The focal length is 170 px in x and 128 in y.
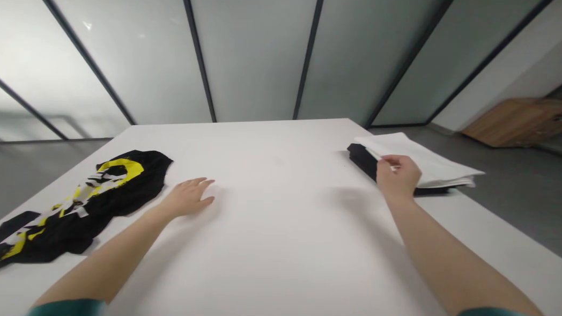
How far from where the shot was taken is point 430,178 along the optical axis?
0.497 metres

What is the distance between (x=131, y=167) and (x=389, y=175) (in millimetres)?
739

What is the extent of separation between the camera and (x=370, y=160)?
0.601m

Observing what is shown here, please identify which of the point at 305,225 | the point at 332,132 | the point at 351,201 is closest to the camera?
the point at 305,225

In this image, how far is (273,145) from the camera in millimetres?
662

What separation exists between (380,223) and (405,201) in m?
0.109

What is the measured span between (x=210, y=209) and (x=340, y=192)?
1.174 ft

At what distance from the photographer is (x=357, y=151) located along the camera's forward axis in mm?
646

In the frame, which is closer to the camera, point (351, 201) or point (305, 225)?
point (305, 225)

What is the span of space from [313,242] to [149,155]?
65.0 cm

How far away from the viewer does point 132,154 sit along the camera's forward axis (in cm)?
54.4

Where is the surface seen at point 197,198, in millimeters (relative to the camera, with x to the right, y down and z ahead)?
(-188, 121, 340)

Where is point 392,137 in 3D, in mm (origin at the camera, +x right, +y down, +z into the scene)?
(378, -93, 675)

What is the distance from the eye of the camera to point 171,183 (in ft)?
1.495

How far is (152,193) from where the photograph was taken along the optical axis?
16.19 inches

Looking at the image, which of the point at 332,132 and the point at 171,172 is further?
the point at 332,132

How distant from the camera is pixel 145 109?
1741 millimetres

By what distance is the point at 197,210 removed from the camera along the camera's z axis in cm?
33.1

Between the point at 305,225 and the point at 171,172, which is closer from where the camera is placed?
the point at 305,225

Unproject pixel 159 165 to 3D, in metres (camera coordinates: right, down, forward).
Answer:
(-0.431, 0.034, 0.521)

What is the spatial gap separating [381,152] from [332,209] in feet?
1.012

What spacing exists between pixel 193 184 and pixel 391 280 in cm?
46.1

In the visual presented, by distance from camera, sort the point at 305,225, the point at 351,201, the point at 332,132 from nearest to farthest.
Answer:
the point at 305,225 → the point at 351,201 → the point at 332,132
